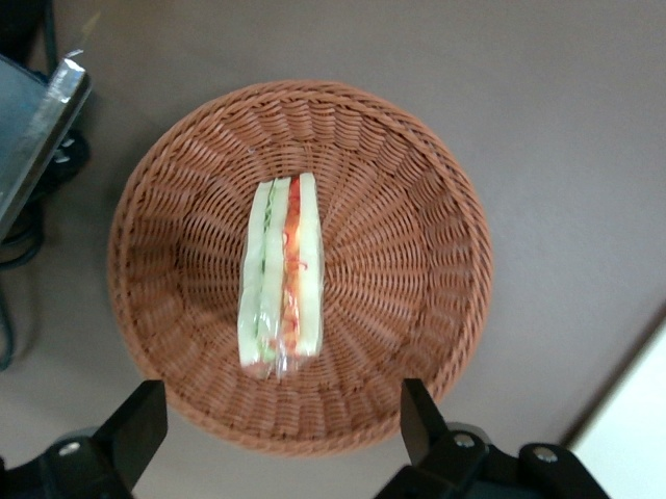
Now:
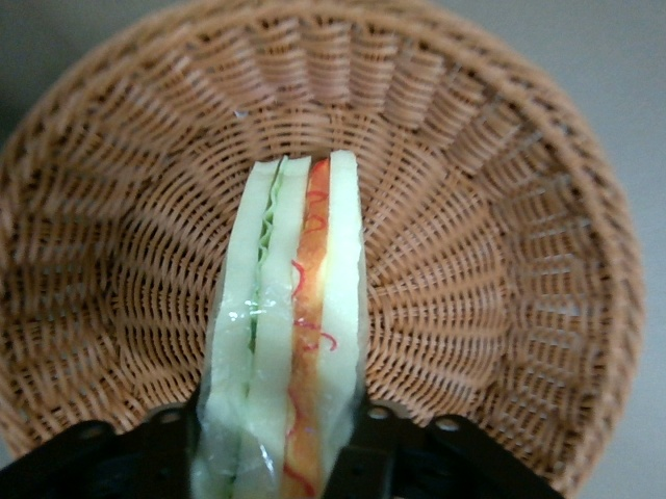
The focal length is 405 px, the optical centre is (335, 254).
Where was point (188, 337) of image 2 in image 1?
[228, 290]
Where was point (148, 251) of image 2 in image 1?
[200, 237]
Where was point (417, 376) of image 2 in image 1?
[372, 303]
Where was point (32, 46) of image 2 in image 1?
[126, 121]
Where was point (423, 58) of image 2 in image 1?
[349, 113]
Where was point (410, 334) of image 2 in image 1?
[364, 275]
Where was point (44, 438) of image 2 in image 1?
[150, 349]
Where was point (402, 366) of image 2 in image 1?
[361, 297]
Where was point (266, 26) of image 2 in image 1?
[263, 104]
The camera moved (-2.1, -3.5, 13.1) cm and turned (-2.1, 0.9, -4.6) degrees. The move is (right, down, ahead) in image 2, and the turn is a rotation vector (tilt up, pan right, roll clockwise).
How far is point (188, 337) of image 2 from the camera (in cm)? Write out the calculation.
Match in image 1: (228, 290)
Lens distortion: small
With the camera's turn undone = (228, 290) rotated by (2.1, -0.9, 4.6) degrees = (219, 266)
Disparity in y = 266 - 337 = -71 px
Pixels from centre = 266 - 254 = 12 px
Depth = (focal length * move down - pixels from centre * move ahead) / disparity = (405 * (-3.5) - 12 * 13.1) / (-71) = (-1417.5 - 157.2) / (-71) = -1574.7 / (-71) = 22.2 cm
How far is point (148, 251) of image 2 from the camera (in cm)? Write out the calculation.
Match in image 1: (200, 237)
Lens distortion: small
With the camera's turn undone = (200, 237) rotated by (2.1, -0.9, 4.6) degrees = (195, 211)
Disparity in x = 195 - 148 = 47 px
Pixels from centre = 195 - 335 = -140 px
Depth = (focal length * move right - pixels from centre * move ahead) / disparity = (405 * (-2.1) - (-140) * 13.1) / 47 = (-850.5 - (-1834)) / 47 = 983.5 / 47 = 20.9 cm
